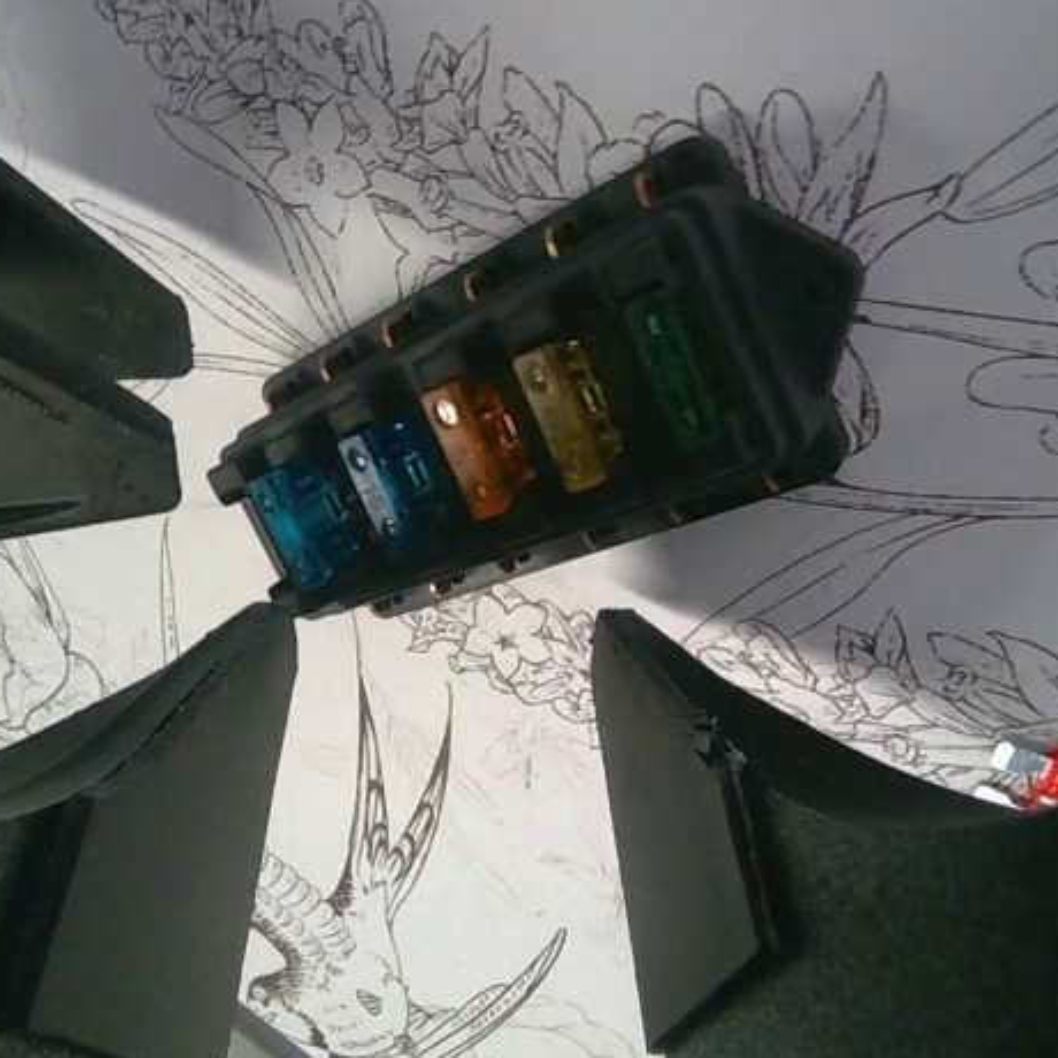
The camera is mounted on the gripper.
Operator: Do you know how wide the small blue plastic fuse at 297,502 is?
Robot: 1.2 cm
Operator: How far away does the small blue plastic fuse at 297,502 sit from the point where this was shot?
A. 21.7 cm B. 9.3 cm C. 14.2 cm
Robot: C. 14.2 cm
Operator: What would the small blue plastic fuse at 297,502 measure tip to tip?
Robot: 1.9 cm
